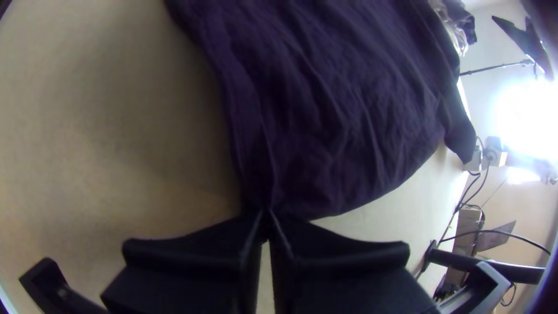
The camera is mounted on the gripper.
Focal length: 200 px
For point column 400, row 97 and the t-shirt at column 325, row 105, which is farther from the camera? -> point column 400, row 97
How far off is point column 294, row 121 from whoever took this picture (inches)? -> 5 in
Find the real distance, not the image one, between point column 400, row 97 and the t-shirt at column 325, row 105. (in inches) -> 5 in
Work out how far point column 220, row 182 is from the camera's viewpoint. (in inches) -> 5 in
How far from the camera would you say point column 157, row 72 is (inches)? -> 4 in
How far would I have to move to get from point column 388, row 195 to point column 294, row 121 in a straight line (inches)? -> 5 in
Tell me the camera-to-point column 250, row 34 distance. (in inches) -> 5 in
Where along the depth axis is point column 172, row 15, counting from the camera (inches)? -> 4 in
